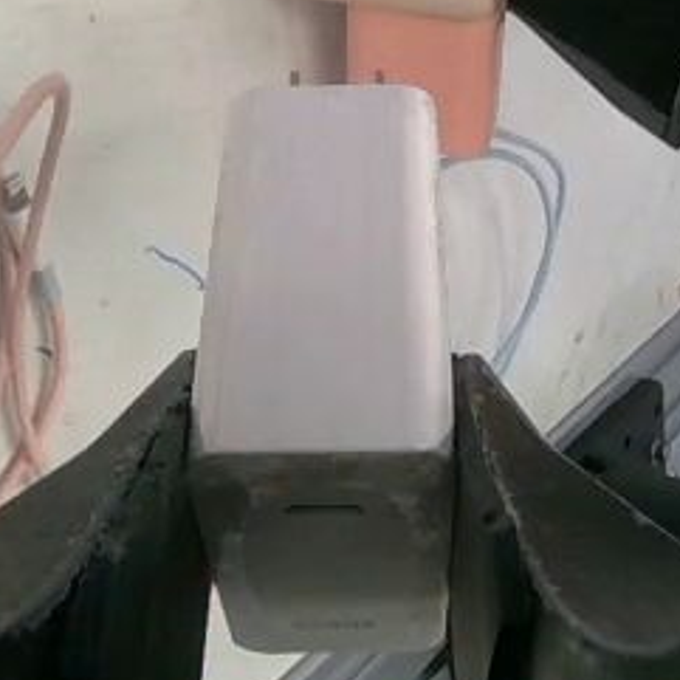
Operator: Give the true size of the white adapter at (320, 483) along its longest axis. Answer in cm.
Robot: About 7.0 centimeters
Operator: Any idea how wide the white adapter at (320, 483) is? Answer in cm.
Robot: About 2.8 centimeters
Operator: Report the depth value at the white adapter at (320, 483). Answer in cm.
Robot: About 11.5 centimeters
